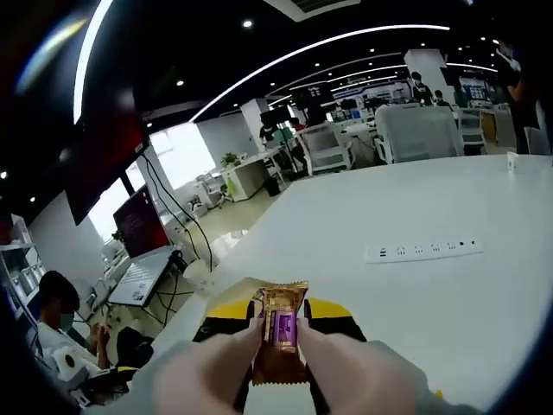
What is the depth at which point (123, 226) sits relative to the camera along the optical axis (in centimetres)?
56.8

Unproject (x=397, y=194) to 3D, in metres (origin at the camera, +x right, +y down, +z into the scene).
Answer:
(0.395, -0.067, 0.516)

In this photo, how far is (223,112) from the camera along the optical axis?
17.611 feet

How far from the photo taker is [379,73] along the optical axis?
383.0 cm

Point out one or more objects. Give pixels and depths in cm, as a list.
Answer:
- gold-and-purple wrapped candy [279, 333]: 8.7 cm

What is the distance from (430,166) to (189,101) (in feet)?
15.155

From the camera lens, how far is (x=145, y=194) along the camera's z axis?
50.2 cm

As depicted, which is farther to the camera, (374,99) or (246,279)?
(374,99)

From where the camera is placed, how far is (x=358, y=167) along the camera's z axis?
6.972 feet

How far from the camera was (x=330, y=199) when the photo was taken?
2.236ft

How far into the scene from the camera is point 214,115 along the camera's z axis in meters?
5.158

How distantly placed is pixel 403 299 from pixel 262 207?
117.59 inches

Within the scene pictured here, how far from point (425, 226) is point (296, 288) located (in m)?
0.418

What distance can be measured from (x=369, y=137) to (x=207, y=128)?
4813mm

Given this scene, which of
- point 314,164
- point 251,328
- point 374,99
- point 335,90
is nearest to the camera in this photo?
point 251,328

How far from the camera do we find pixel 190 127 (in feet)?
14.962

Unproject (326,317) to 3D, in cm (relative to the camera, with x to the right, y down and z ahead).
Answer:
(2.3, 5.1, 7.8)

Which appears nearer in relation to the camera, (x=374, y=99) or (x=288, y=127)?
(x=288, y=127)
